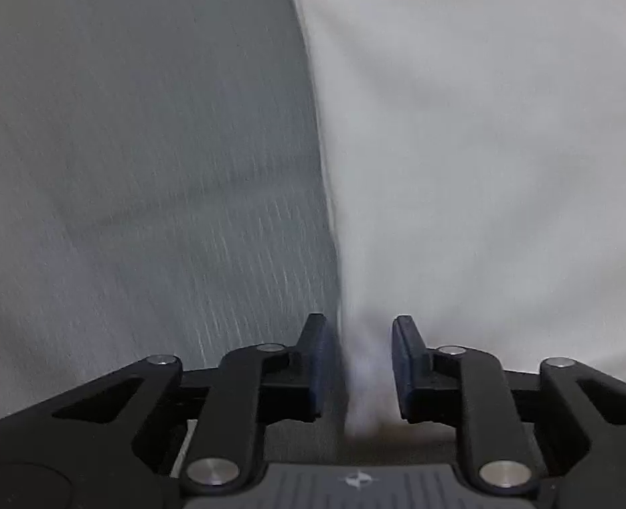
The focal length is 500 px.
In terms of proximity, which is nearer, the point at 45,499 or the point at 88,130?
the point at 45,499

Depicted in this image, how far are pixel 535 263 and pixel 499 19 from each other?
0.113 m

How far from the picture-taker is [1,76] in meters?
0.214

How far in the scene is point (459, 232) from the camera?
186mm

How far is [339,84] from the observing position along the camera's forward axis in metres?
0.199

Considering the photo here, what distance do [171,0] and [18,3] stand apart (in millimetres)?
102

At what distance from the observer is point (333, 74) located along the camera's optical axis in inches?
7.86

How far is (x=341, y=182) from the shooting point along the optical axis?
19.3cm

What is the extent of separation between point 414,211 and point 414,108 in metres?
0.043

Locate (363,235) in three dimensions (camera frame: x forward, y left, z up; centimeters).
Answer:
(18.9, -1.9, 0.7)

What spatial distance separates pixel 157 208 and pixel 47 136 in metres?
0.071

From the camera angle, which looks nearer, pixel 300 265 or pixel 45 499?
pixel 45 499

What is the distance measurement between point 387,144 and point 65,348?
0.158 metres

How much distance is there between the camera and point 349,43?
0.201 meters

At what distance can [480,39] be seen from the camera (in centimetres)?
19.7

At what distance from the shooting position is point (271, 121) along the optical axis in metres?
0.199

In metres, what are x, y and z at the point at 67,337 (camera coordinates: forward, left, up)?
(0.191, 0.103, -0.036)

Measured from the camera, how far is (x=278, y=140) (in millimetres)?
198

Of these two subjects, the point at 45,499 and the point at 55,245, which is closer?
the point at 45,499

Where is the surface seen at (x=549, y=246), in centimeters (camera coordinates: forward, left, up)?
(18.2, -9.3, 0.2)

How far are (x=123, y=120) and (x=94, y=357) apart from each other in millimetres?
101
